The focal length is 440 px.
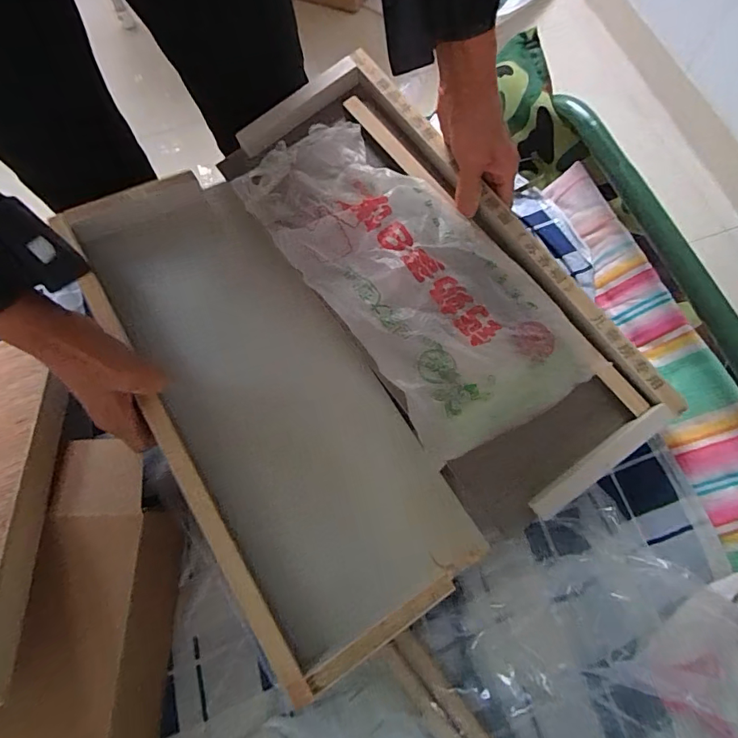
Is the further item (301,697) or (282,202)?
(282,202)

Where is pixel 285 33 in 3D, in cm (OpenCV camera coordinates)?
(-9.9, -40.0, 53.1)

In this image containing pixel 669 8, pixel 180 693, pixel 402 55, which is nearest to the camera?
pixel 402 55

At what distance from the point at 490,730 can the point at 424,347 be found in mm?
344

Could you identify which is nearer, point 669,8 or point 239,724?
point 239,724

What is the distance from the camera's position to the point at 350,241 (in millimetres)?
423

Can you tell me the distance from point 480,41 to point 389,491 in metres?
0.40

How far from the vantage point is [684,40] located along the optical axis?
124.6cm

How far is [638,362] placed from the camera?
1.362ft

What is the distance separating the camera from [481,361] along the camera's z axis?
0.38m

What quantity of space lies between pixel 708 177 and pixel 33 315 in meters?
1.57

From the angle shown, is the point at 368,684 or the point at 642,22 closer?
the point at 368,684

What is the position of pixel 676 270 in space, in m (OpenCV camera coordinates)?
(0.295, -0.095, 0.428)

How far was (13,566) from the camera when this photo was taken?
33.6 cm

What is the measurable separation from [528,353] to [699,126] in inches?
52.33

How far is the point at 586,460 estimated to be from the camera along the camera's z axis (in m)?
0.42

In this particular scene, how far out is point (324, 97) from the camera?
0.51 metres

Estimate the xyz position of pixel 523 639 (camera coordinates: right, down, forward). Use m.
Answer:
(0.142, 0.250, 0.411)

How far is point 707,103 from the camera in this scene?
122.5 centimetres

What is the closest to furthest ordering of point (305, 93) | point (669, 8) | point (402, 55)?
point (402, 55), point (305, 93), point (669, 8)

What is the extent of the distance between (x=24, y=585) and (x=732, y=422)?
62.6 cm

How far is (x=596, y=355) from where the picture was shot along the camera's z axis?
1.404 ft

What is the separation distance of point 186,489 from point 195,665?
183 millimetres
